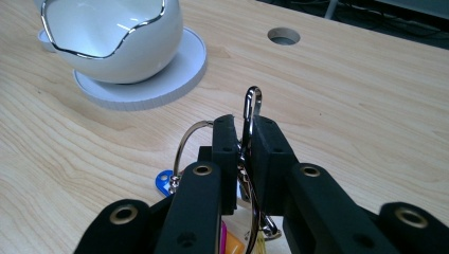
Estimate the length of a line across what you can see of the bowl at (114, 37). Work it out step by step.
Real size: about 12.2 cm
Edges: (51, 41), (179, 41)
Apparent size = 179 - 51 = 128 px
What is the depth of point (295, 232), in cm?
6.7
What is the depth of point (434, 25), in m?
1.593
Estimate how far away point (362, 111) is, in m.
0.259
